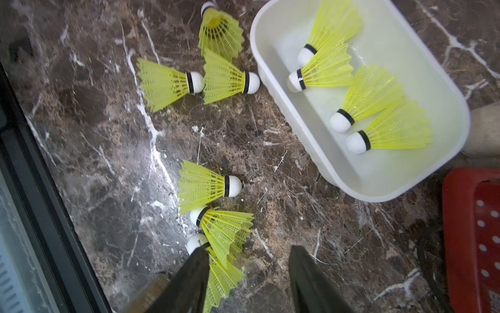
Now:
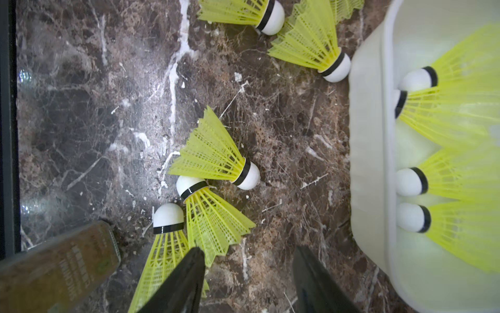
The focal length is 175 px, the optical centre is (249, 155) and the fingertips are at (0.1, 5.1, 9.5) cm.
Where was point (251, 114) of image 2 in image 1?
[215, 145]
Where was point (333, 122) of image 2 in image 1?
[271, 115]
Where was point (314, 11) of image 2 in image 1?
[211, 67]
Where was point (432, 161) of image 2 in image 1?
[346, 98]
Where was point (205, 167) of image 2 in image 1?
[199, 196]
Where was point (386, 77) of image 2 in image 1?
[267, 75]
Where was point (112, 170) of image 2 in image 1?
[149, 237]
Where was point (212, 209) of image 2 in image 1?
[217, 220]
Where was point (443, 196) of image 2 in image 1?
[367, 115]
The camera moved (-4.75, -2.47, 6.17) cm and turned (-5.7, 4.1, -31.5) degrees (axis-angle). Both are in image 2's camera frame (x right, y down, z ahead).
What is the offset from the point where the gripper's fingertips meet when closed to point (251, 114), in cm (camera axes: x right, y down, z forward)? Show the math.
In image 1: (215, 145)
Lens distortion: small
With the camera's turn undone = (215, 145) rotated by (5.7, -4.1, 31.5) degrees = (217, 108)
Shift in x = 217 - 251 = -34 px
Pixels from centre = 217 - 249 = -32 px
Depth = (focal length * move right - pixels from centre * move ahead) / shift = (175 * (-4.75) - (-32) * 6.17) / (-34) = (-831.25 - (-197.44)) / (-34) = -633.81 / (-34) = 18.6 cm
Right of the camera: about 0.2 cm
Down from the camera: about -4.1 cm
Offset = (right, down, depth) - fingertips = (0.2, -4.1, 18.6) - (0.1, 5.1, 9.5) = (0.1, -9.2, 9.1) cm
Between the fingers? no
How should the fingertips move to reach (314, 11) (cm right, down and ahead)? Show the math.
In image 1: (211, 67)
Lens distortion: small, but non-square pixels can throw off triangulation
Depth by eye: about 13.9 cm
Right of the camera: about 5.2 cm
Down from the camera: about -10.6 cm
Offset = (right, down, depth) - fingertips = (5.2, -10.6, 13.9) - (0.1, 5.1, 9.5) = (5.1, -15.7, 4.4) cm
Between the fingers? no
